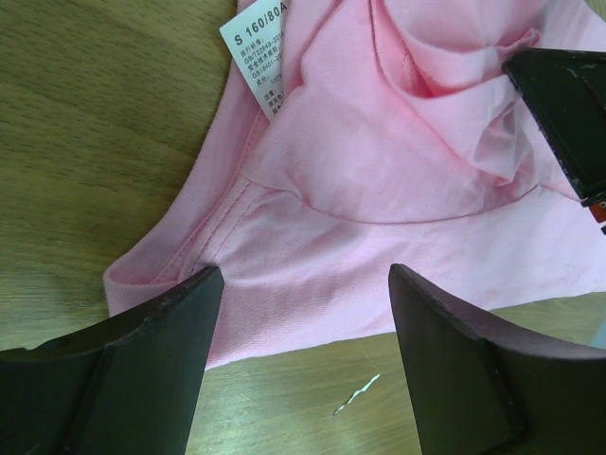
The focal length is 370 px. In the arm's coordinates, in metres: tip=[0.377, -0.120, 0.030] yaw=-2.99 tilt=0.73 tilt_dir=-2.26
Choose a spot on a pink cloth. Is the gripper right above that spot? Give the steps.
Pink cloth: pixel (402, 152)
Where the gripper would land: (286, 258)
Gap right in the picture ~ 0.067 m
Gap up in the picture ~ 0.035 m
Picture right, in the arm's axes = (cos(yaw), sin(yaw)) = (cos(-2.99), sin(-2.99)) = (-0.989, -0.151)
Picture up, in the arm's axes = (-sin(yaw), cos(yaw)) = (0.151, -0.989)
Move = gap right * picture right + gap up * picture up = 0.067 * (-0.989, -0.151) + 0.035 * (0.151, -0.989) = (-0.061, -0.045) m
New position = tip + move = (0.377, -0.120) + (-0.061, -0.045) = (0.316, -0.165) m
Distance to move = sqrt((-0.061)**2 + (-0.045)**2) = 0.076 m
Lined up (within 0.02 m)? 0.076 >= 0.02, so no
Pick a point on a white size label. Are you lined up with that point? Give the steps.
White size label: pixel (253, 35)
Where the gripper would land: (286, 258)
Gap right in the picture ~ -0.008 m
Gap up in the picture ~ 0.084 m
Picture right, in the arm's axes = (cos(yaw), sin(yaw)) = (cos(-2.99), sin(-2.99)) = (-0.989, -0.151)
Picture up, in the arm's axes = (-sin(yaw), cos(yaw)) = (0.151, -0.989)
Move = gap right * picture right + gap up * picture up = -0.008 * (-0.989, -0.151) + 0.084 * (0.151, -0.989) = (0.021, -0.082) m
New position = tip + move = (0.377, -0.120) + (0.021, -0.082) = (0.398, -0.202) m
Distance to move = sqrt(0.021**2 + (-0.082)**2) = 0.085 m
Lined up (within 0.02 m)? 0.085 >= 0.02, so no
